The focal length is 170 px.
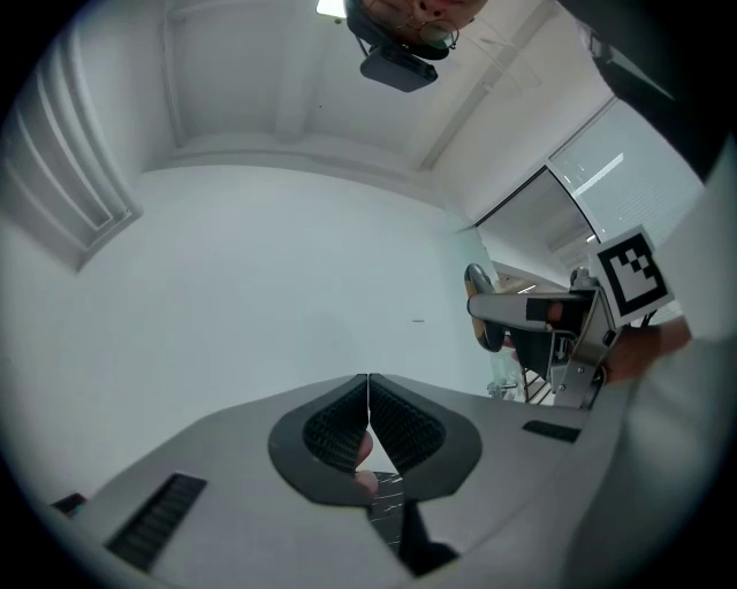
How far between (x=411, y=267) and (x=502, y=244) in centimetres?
168.4

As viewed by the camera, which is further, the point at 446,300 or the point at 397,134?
the point at 397,134

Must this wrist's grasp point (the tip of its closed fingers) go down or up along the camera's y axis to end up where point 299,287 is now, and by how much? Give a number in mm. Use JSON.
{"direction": "up", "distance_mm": 82}

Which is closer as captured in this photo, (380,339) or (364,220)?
(380,339)

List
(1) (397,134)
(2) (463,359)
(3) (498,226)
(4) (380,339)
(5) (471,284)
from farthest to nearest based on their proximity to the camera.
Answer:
(3) (498,226) → (1) (397,134) → (2) (463,359) → (4) (380,339) → (5) (471,284)

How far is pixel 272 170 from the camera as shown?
0.928 m

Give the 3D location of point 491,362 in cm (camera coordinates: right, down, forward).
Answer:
(91.8, 52.2, 108.2)

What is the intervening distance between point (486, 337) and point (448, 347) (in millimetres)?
944

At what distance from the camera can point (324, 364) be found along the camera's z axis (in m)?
0.714

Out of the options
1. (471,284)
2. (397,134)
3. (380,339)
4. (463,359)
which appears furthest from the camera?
(397,134)

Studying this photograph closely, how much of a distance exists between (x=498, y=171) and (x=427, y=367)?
2014mm

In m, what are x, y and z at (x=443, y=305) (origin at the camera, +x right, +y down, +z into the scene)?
(0.495, 0.080, 1.071)

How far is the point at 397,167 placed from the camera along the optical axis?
167.6 cm

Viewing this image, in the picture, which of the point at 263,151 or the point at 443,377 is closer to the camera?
the point at 443,377

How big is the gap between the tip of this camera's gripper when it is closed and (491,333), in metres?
0.136

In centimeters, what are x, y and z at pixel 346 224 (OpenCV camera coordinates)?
(-12.9, -40.8, 99.0)

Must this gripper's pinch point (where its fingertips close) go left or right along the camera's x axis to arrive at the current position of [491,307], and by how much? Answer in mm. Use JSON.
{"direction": "right", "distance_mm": 117}

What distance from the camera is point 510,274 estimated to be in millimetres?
1976

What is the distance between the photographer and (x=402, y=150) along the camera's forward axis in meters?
1.700

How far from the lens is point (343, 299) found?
0.842 m

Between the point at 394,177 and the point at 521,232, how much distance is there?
234.3 cm

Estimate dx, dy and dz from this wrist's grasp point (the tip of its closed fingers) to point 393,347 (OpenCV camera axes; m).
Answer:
(0.122, 0.226, 0.742)

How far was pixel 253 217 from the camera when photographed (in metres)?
0.792

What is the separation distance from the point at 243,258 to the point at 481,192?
2200 mm

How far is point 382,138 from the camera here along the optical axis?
154.6 centimetres

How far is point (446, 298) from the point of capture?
3.608ft

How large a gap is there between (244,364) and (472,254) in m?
1.771
